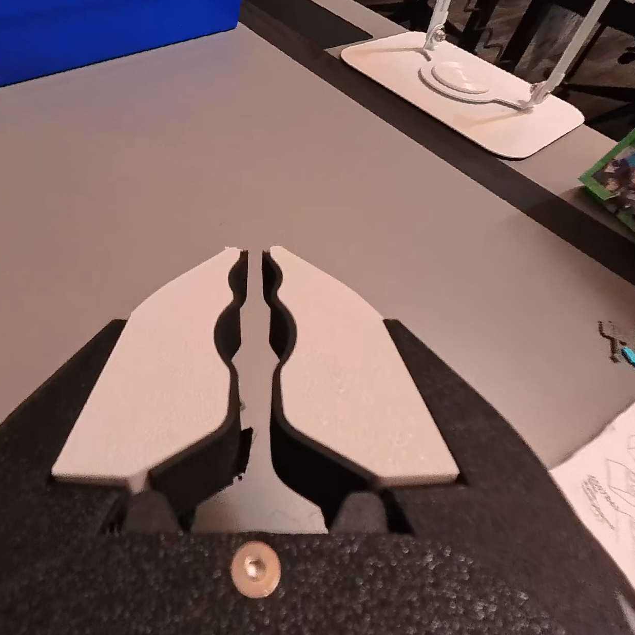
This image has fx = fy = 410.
Prompt: Determine whether the point at x=222, y=56 or the point at x=222, y=166 is closer to the camera. Reply in plain English.
Response: Between the point at x=222, y=56 and the point at x=222, y=166, the one that comes first in depth is the point at x=222, y=166.

Prompt: depth from camera for the point at x=7, y=91
Reply in plain English.
Response: Seen from the camera, the point at x=7, y=91 lies at a depth of 29 cm.

Prompt: Looking at this photo, is the point at x=588, y=61 or the point at x=70, y=583 farther from where the picture was taken? Reply in plain English.
Response: Given the point at x=588, y=61 and the point at x=70, y=583, the farther one from the lens is the point at x=588, y=61.

Prompt: Quick check: how far is the point at x=222, y=166 from the point at x=162, y=42? Reply in plain English.
Response: distance from the point at x=222, y=166 to the point at x=162, y=42 is roughly 20 cm

